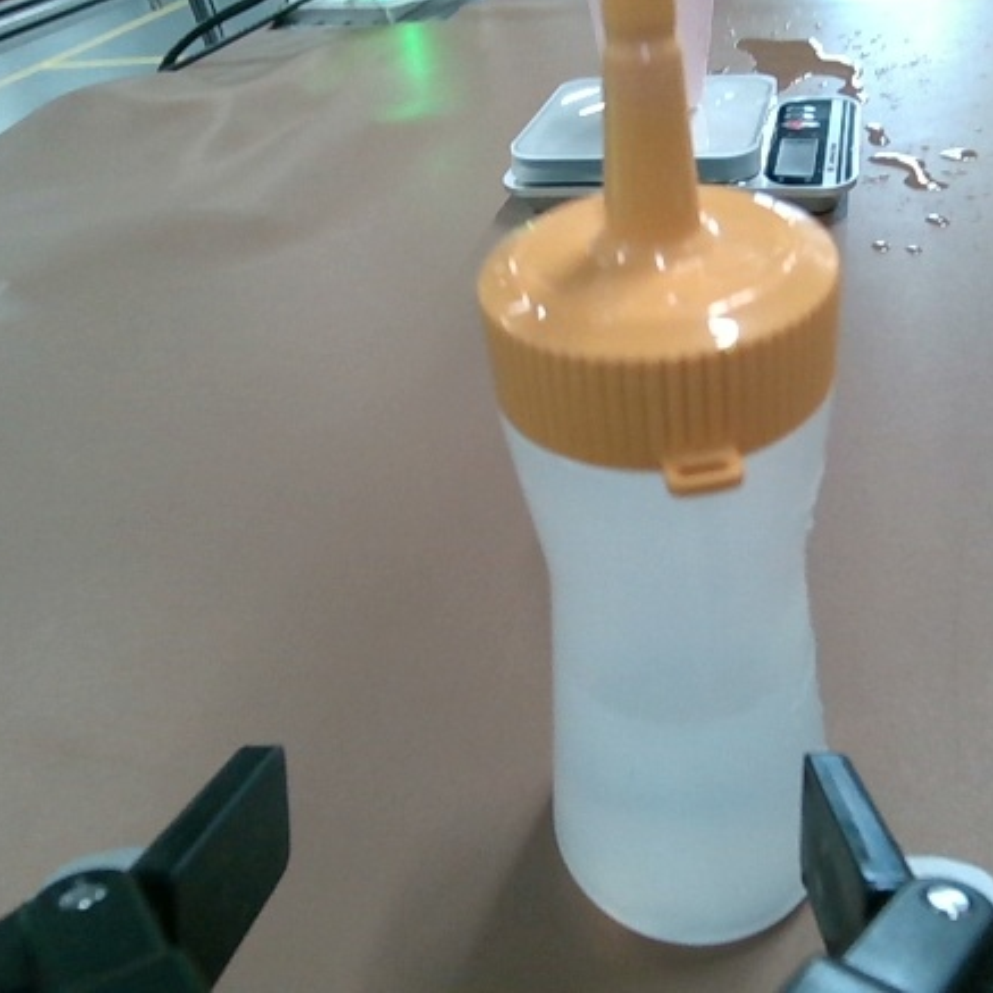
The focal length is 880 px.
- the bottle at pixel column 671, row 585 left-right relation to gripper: right
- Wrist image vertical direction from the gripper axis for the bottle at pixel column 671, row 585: up
